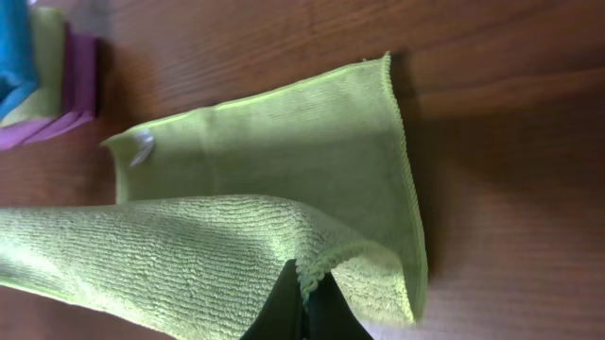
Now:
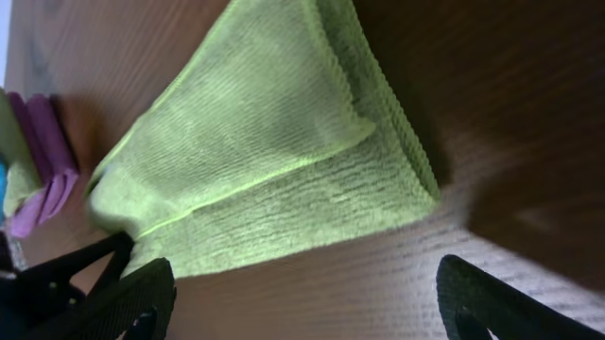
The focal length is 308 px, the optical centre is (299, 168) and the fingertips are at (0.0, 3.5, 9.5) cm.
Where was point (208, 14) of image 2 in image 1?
[305, 67]
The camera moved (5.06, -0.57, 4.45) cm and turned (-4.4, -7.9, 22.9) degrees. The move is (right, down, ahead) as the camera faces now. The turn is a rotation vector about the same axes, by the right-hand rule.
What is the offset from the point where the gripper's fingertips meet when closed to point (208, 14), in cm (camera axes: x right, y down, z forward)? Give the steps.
Same point in image 1: (305, 67)
Lens distortion: small
With the camera's turn undone = (305, 67) rotated by (4.4, 7.9, -22.9) degrees = (301, 38)
Shift in x = 301 - 208 = 93 px
Pixels from centre = 301 - 299 = 2 px
Depth = (focal length × move right - pixels from centre × move ahead) / shift = (308 × 5.06 - 2 × 4.45) / 93 = (1558.48 - 8.9) / 93 = 1549.58 / 93 = 16.7 cm
Right of the camera = (x - centre x) × depth / focal length = (208 - 299) × 16.7 / 308 = -4.9 cm
Down from the camera = (y - centre y) × depth / focal length = (14 - 168) × 16.7 / 308 = -8.3 cm
Offset = (right, down, depth) - fingertips = (-4.9, -8.3, 16.7) - (0.0, 3.5, 9.5) = (-4.9, -11.8, 7.2) cm
Is that point where the fingertips would close? no
